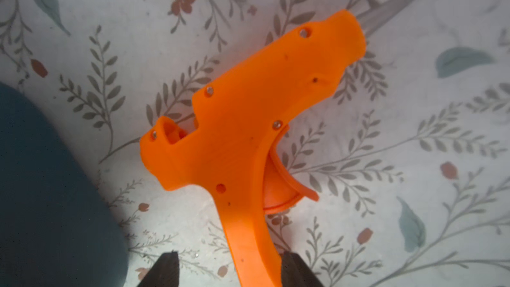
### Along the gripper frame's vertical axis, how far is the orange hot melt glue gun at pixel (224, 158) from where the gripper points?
0.040 m up

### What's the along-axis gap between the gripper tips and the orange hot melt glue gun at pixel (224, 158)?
0.019 m

